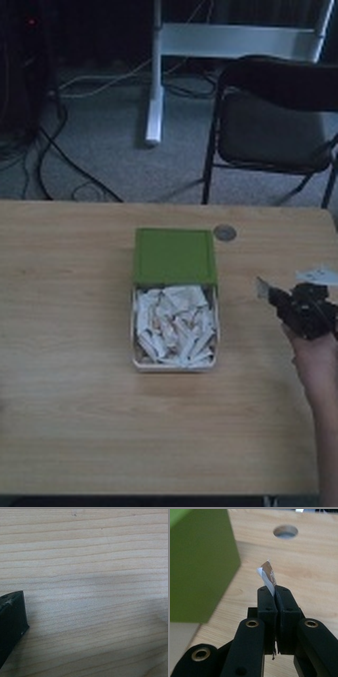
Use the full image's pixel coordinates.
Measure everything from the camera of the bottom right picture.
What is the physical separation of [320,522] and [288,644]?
322 mm

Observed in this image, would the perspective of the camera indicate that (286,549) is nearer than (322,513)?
Yes

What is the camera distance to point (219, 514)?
0.620ft

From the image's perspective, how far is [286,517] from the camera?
0.350m

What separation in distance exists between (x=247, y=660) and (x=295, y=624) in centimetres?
3.5

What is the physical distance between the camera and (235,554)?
249mm

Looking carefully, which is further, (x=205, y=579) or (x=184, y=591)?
(x=205, y=579)

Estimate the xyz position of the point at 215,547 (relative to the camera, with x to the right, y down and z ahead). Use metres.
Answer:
(-0.048, -0.056, 0.195)

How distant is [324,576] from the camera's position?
24.0 centimetres

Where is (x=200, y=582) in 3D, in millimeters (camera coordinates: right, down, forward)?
(-62, -12, 184)

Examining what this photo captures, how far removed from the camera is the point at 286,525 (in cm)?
33.2

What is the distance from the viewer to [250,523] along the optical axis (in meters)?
0.352

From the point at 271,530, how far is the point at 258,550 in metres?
0.068

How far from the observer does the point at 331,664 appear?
0.050m

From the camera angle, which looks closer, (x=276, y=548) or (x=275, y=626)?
(x=275, y=626)

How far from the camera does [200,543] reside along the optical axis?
0.554 feet

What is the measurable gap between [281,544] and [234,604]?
0.489ft
